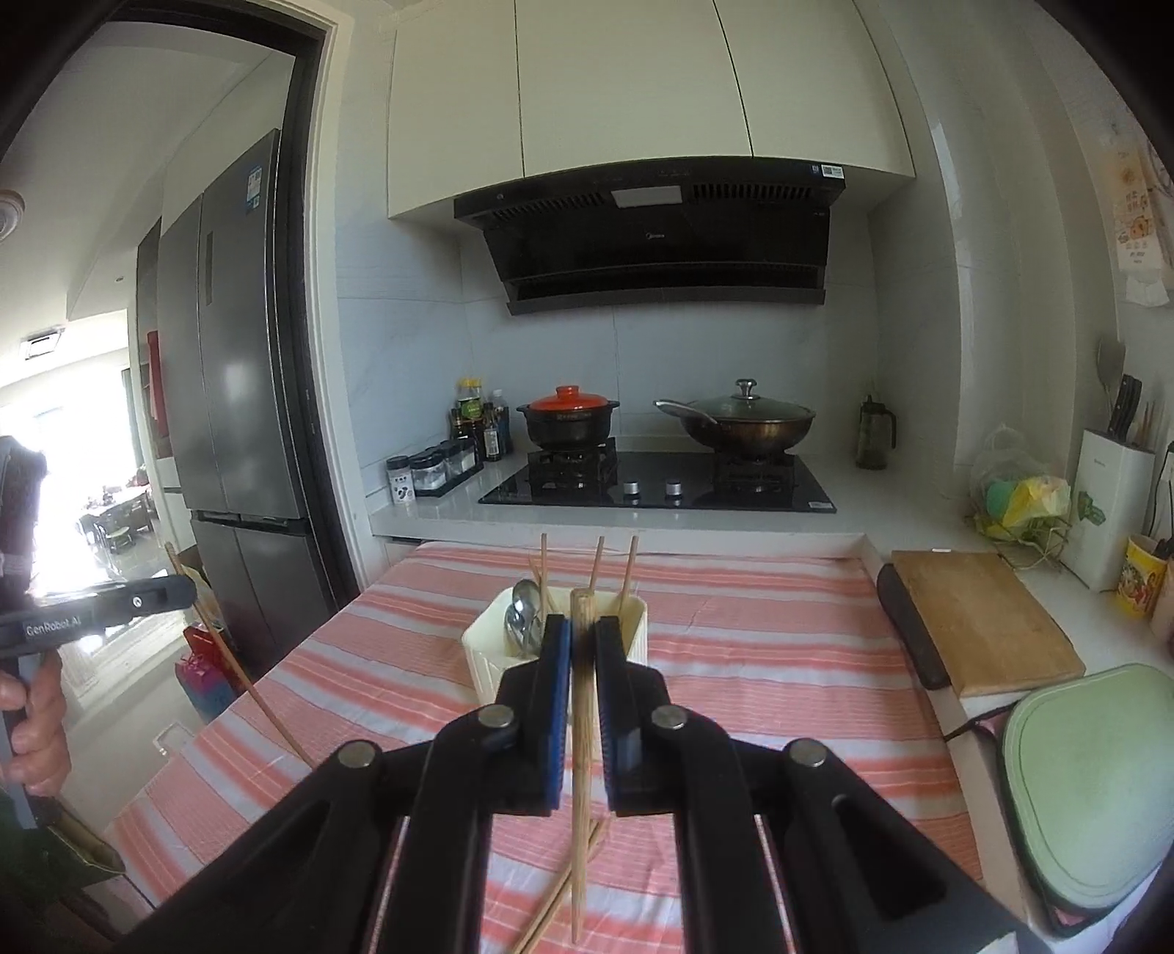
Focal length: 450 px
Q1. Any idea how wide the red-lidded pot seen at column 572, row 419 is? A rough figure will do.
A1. 21 centimetres

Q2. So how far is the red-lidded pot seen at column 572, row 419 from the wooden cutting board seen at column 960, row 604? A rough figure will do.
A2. 85 centimetres

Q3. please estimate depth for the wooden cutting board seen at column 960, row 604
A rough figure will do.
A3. 41 centimetres

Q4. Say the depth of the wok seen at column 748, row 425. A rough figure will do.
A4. 85 centimetres

